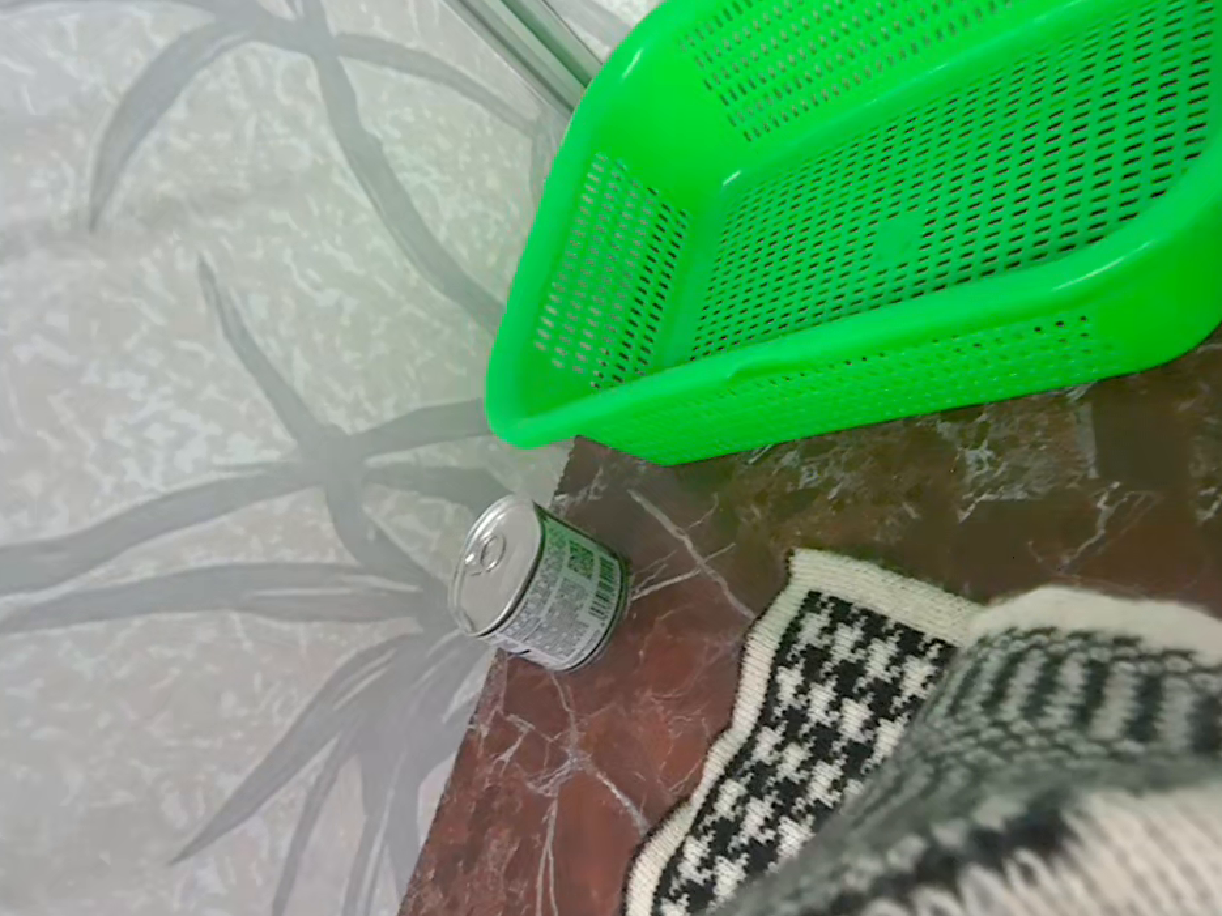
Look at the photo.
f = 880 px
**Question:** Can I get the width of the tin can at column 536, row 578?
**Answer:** 9.4 cm

